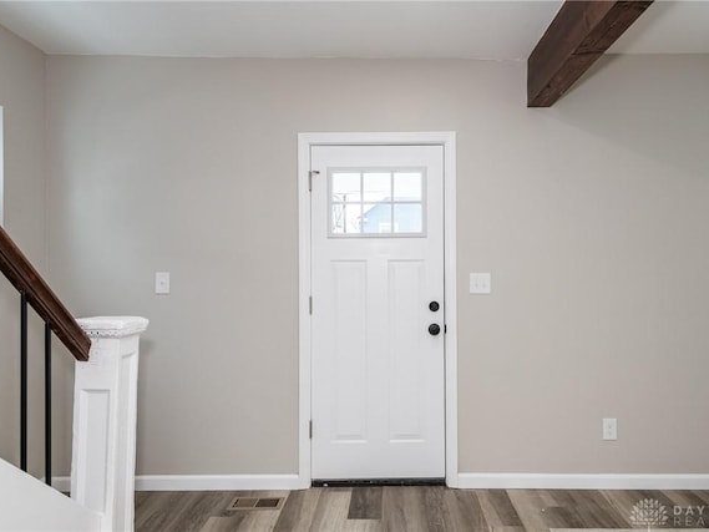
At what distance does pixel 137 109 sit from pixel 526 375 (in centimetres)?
268

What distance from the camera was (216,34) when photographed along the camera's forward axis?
9.20 feet

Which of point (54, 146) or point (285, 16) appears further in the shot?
point (54, 146)

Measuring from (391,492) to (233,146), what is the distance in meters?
2.13

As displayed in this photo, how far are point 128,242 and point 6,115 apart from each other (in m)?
0.86

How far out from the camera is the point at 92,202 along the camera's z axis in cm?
311

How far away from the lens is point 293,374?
3078 mm

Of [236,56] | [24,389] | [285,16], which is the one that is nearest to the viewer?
[24,389]

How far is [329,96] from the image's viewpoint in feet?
10.1

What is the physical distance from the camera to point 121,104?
3.10 metres

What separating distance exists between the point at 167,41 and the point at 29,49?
0.77m

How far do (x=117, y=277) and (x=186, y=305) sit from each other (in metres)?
0.42

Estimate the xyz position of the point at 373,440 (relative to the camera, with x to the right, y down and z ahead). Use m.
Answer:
(0.11, 1.00, 3.10)

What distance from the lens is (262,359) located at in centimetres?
308

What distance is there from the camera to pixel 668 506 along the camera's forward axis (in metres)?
2.75

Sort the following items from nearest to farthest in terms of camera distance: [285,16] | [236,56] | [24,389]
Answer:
[24,389]
[285,16]
[236,56]

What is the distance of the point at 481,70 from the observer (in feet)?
10.0

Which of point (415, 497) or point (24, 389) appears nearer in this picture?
point (24, 389)

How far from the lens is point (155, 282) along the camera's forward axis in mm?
3095

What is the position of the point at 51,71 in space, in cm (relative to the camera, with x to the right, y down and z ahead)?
(-172, -110, 311)

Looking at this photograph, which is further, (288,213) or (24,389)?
(288,213)

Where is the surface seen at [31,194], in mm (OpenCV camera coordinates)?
(-1768, -389, 3010)

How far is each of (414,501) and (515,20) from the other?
249 cm
